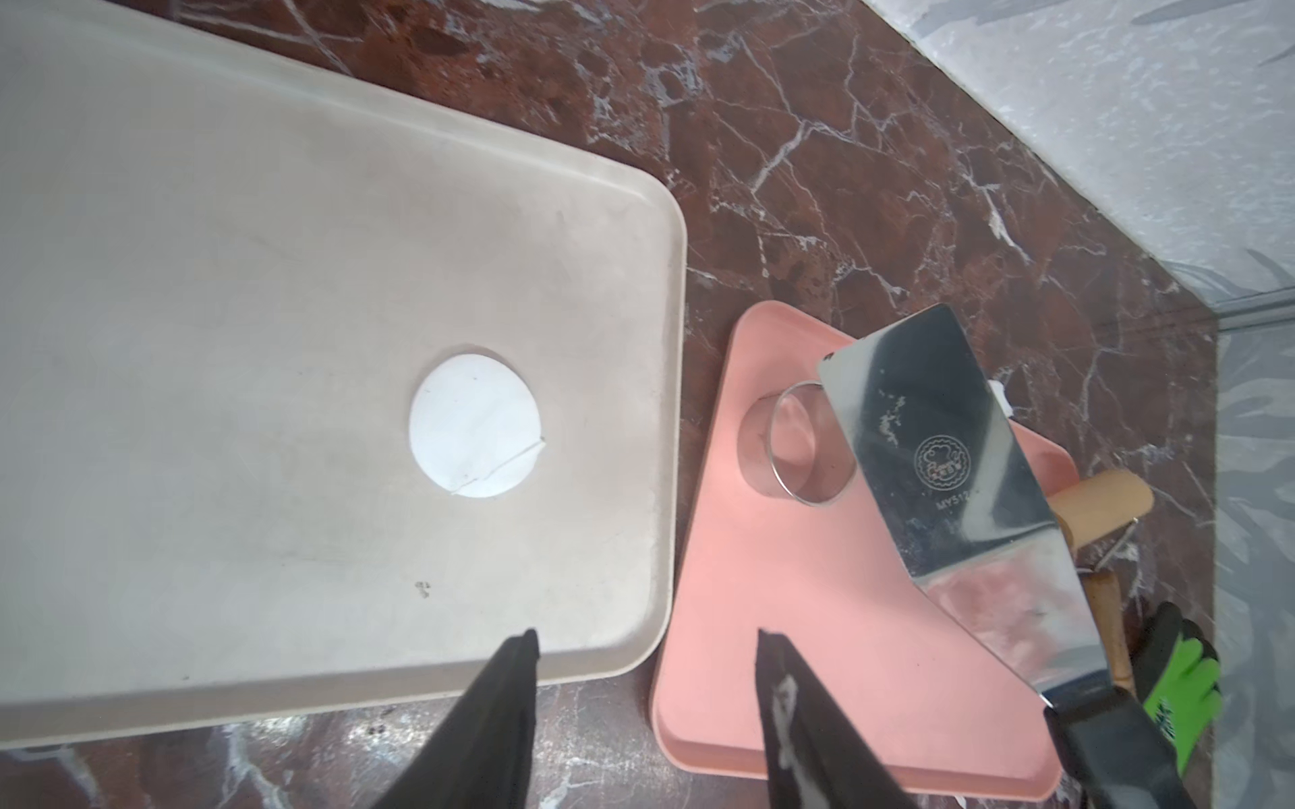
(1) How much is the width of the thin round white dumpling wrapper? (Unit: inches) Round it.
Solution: 3
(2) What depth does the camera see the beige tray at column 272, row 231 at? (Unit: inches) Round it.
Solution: 8
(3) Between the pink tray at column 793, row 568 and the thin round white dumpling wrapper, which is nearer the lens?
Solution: thin round white dumpling wrapper
